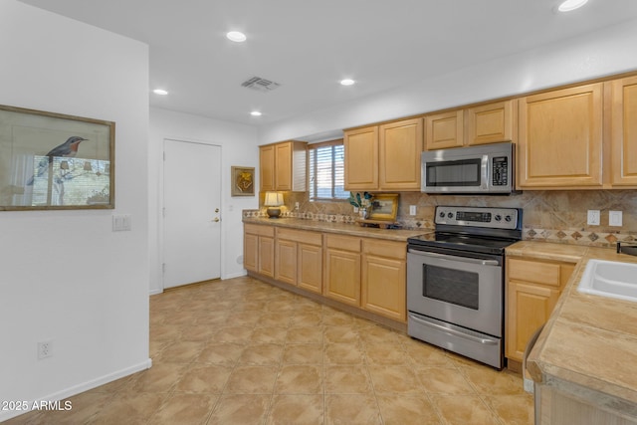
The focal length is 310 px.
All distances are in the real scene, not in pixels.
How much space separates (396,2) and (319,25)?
20.6 inches

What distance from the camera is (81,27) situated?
204 centimetres

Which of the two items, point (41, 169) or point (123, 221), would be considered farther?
point (123, 221)

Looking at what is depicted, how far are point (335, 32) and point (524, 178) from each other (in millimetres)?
1831

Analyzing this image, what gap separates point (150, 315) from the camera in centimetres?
333

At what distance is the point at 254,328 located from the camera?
9.89 ft

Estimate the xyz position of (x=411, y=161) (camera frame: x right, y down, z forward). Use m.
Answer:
(0.95, -0.52, 3.13)

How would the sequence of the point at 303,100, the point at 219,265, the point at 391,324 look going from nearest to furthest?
the point at 391,324 < the point at 303,100 < the point at 219,265

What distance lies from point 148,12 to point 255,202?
334 cm

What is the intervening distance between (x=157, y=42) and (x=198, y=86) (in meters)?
0.91

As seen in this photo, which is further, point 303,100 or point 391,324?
point 303,100

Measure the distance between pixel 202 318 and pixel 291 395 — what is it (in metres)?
1.64

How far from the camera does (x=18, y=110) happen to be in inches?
70.8

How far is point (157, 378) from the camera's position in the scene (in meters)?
2.19

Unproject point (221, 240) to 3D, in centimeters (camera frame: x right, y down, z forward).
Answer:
(-148, 43, 470)

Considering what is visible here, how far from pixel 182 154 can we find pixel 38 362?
296cm

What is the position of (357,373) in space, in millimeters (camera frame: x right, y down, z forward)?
(288, 1183, 2256)

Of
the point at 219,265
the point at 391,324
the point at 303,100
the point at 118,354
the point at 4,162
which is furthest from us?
the point at 219,265

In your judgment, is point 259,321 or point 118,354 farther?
point 259,321

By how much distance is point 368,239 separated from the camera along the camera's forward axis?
316cm

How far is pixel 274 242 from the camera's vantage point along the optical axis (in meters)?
4.34

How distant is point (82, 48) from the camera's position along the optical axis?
6.68 ft

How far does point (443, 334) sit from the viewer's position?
2590 millimetres
